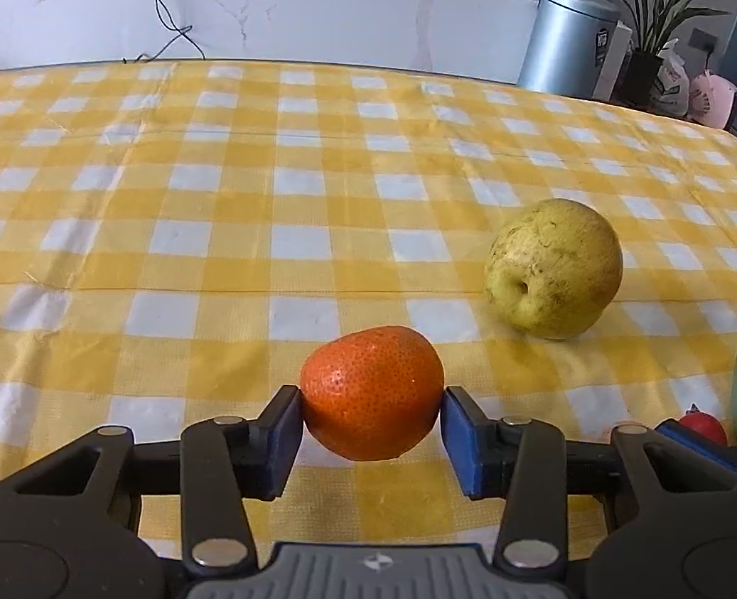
Need depth of point (51, 283) from the camera. Tell me briefly.
Answer: About 21.9 cm from the camera.
So how far is point (143, 396) from point (591, 528)? Tell me briefly.
Answer: Roughly 17.3 cm.
What's the camera's distance to point (74, 14)? Tell me briefly.
Answer: 125.1 cm from the camera.
How much is the distance from point (74, 14) to point (111, 85)? Tell me briefly.
Answer: About 129.9 cm, straight-line.
how far away is point (143, 396) from the camera in this shot
Tell me briefly.
Answer: 18.8 cm.
